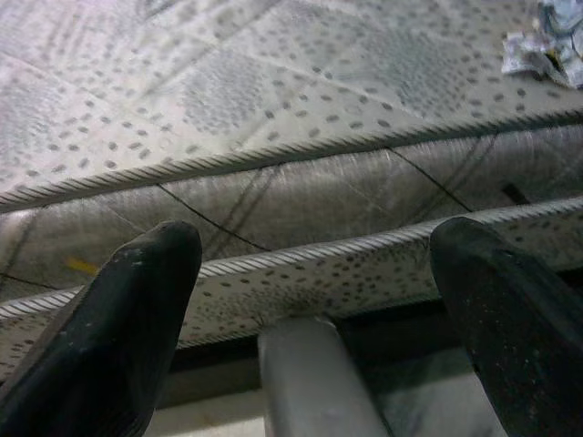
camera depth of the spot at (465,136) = 234 millimetres.
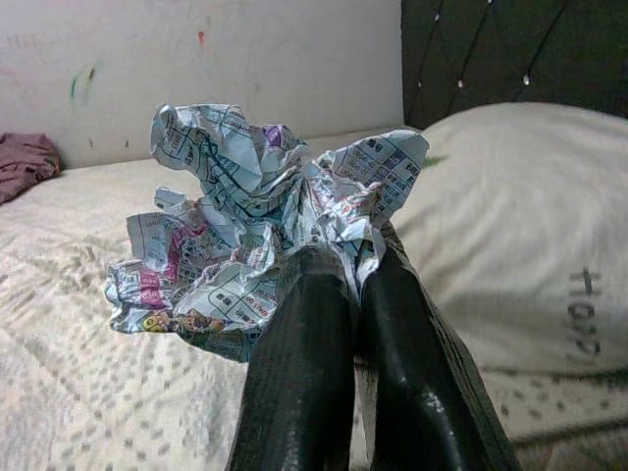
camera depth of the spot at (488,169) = 349 millimetres.
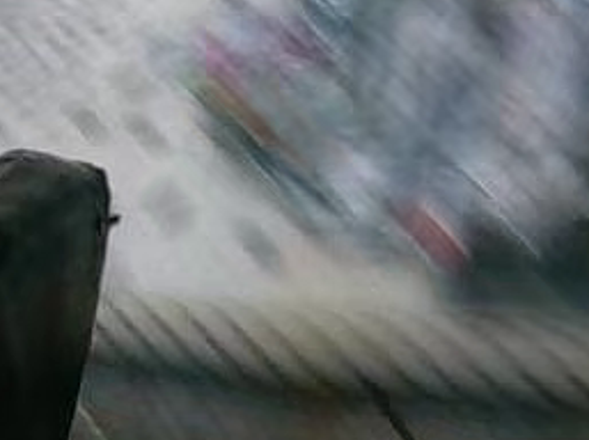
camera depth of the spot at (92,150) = 181 millimetres.
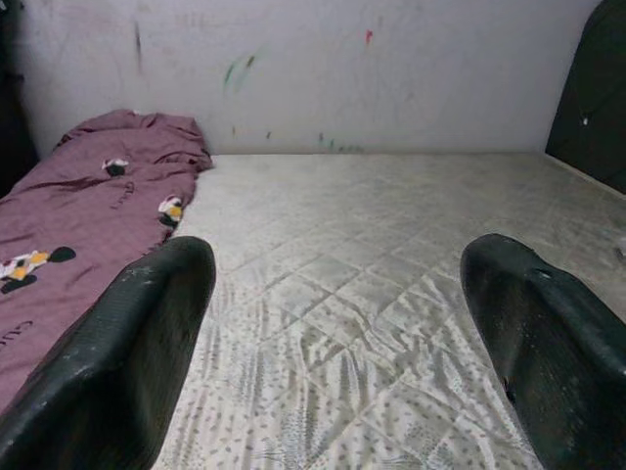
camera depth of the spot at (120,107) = 1243 millimetres.
